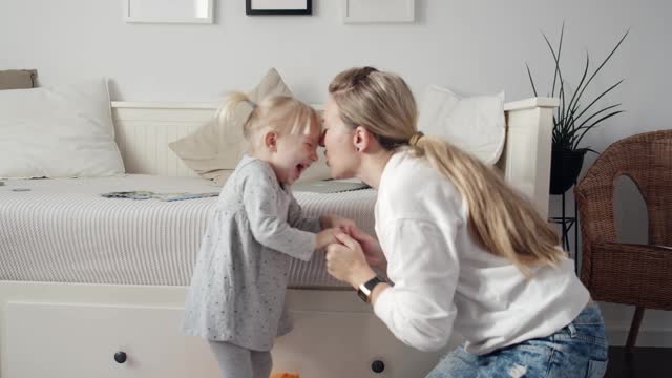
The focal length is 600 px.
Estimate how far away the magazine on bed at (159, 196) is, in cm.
165.5
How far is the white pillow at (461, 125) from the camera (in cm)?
202.3
